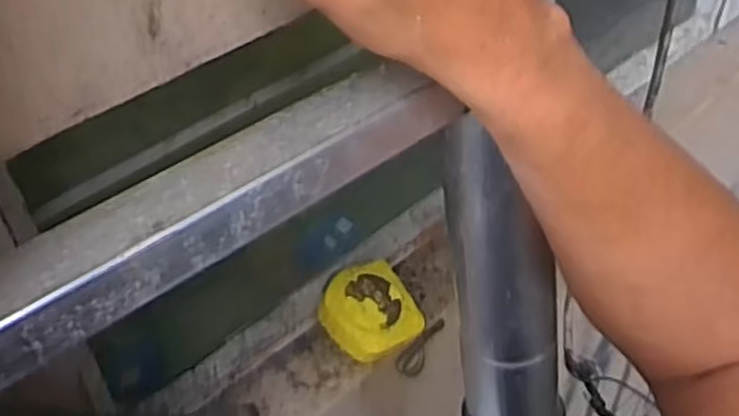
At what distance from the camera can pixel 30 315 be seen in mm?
272

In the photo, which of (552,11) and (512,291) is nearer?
(552,11)

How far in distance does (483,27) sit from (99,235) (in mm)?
166

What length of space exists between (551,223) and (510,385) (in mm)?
204

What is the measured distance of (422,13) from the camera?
289mm

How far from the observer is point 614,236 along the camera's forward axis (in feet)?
1.224

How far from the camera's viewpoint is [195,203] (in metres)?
0.305

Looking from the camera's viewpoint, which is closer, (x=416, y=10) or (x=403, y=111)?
(x=416, y=10)

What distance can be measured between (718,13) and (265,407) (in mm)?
750

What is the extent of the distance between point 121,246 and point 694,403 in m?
0.294

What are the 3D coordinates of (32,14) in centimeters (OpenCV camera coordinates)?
(-13.1, -7.5, 30.1)

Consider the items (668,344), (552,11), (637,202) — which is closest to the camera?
(552,11)

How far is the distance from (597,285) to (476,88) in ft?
0.455

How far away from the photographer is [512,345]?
496 mm

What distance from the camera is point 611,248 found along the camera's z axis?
37.6cm

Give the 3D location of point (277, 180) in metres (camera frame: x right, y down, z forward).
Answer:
(-0.038, -0.011, 0.320)

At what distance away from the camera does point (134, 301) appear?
0.977 feet

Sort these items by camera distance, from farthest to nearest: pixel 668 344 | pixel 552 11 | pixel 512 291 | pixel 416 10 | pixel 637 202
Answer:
pixel 512 291 → pixel 668 344 → pixel 637 202 → pixel 552 11 → pixel 416 10

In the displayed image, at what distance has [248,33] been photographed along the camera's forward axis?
1.242ft

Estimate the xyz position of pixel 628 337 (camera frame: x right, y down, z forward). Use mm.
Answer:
(133, 66, 413)

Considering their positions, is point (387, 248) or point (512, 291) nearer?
point (512, 291)

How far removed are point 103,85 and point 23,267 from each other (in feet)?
0.305

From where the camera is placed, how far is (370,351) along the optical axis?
678mm
